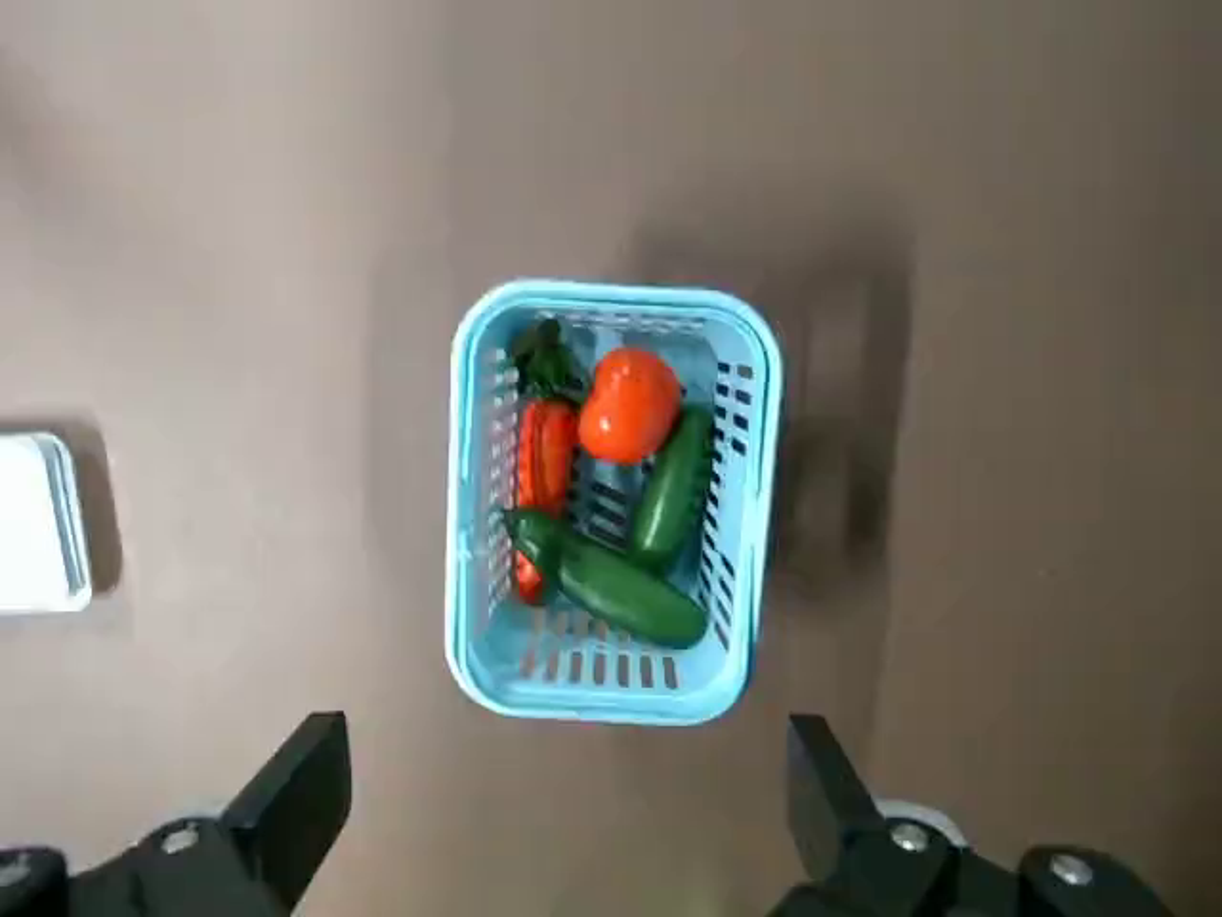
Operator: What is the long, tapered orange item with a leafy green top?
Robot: A carrot
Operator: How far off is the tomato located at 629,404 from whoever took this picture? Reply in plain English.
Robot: I'd estimate 51.8 cm.
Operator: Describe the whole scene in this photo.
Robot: A light blue plastic basket holding toy-like vegetables sits on a plain brownish surface, seen from above. Inside are a carrot, a round orange-red item and two long green vegetables. Black gripper fingers show at the bottom, and part of a white object with rounded corners is at the left edge.
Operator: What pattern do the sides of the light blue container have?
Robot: Its sides have rows of small slotted openings.
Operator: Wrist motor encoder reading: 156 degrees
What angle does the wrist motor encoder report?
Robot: 156 degrees
